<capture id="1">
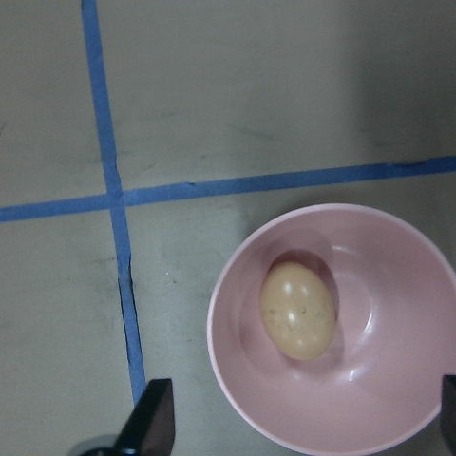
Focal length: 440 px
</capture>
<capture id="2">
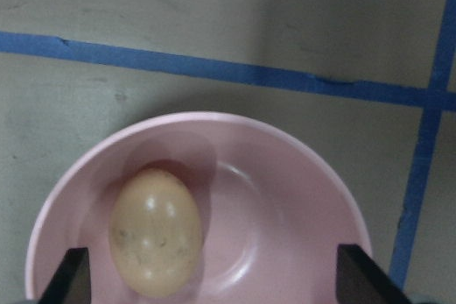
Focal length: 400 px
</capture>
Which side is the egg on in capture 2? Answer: left
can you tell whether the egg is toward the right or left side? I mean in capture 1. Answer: right
